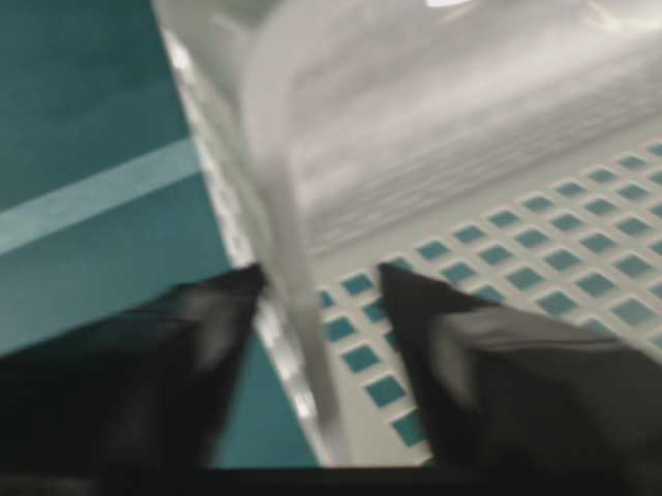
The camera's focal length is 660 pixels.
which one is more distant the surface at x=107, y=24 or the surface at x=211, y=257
The surface at x=211, y=257 lies farther out.
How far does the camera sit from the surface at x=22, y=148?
192 millimetres or so.
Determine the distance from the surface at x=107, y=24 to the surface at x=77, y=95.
Approximately 23 millimetres.
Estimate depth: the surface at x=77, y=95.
That's 192 millimetres.
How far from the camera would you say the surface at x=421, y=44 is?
The surface at x=421, y=44 sits about 214 millimetres away.
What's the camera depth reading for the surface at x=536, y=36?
The camera is 229 millimetres from the surface at x=536, y=36.
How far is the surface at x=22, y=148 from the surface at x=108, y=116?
That's roughly 26 millimetres.
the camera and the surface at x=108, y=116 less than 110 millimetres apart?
No
